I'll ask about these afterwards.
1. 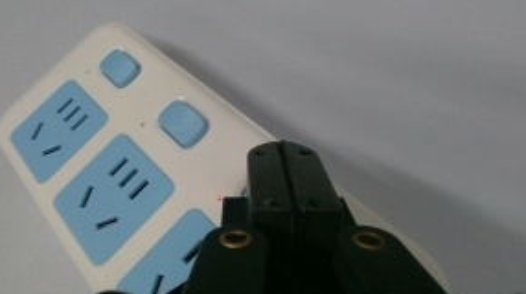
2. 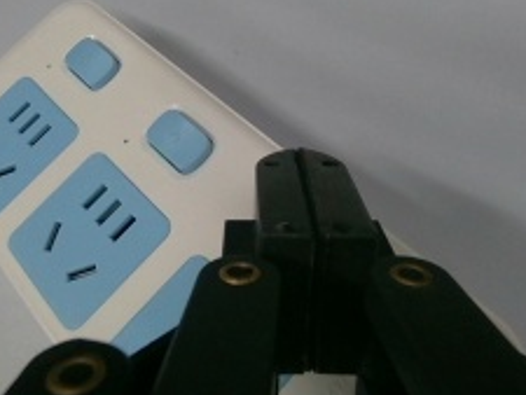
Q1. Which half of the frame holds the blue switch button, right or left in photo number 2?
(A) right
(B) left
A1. B

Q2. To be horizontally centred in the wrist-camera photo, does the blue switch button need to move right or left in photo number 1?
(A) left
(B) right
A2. B

